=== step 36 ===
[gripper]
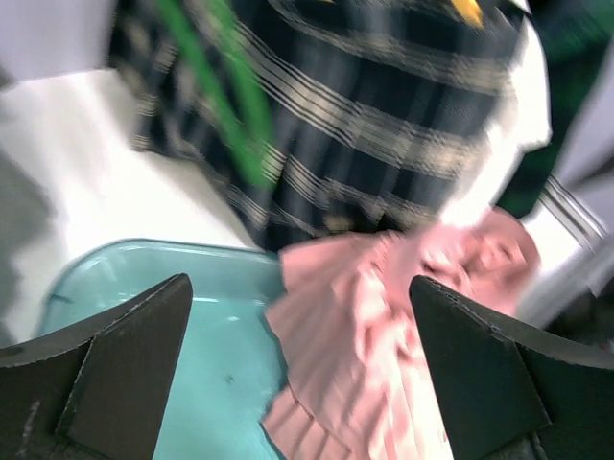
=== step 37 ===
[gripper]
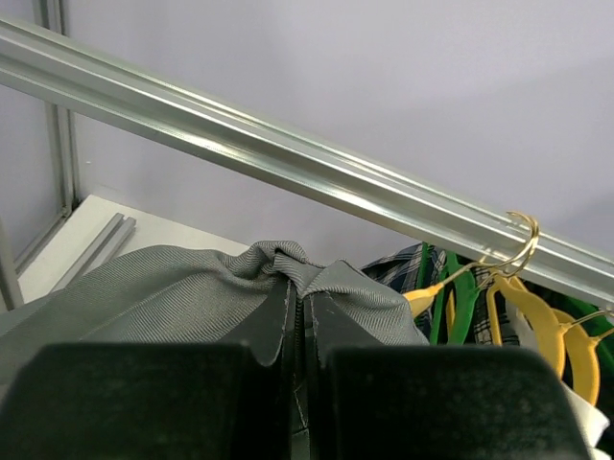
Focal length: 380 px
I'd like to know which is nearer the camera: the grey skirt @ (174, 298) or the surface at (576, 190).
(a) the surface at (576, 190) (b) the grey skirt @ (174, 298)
(b) the grey skirt @ (174, 298)
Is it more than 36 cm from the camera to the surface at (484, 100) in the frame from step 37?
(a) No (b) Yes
(b) Yes
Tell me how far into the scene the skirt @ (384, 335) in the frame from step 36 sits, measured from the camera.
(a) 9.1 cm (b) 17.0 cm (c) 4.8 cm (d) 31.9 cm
(d) 31.9 cm
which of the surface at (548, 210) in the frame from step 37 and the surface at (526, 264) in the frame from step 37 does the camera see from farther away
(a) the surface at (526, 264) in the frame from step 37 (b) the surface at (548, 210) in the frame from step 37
(b) the surface at (548, 210) in the frame from step 37
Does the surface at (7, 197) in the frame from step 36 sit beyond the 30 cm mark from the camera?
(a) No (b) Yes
(b) Yes
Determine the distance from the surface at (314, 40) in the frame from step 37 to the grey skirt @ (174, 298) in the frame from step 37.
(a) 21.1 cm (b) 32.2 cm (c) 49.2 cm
(c) 49.2 cm
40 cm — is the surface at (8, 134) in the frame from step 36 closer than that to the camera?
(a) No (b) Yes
(a) No
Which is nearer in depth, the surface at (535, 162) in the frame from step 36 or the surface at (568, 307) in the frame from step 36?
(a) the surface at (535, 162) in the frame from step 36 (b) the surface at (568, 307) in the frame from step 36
(a) the surface at (535, 162) in the frame from step 36
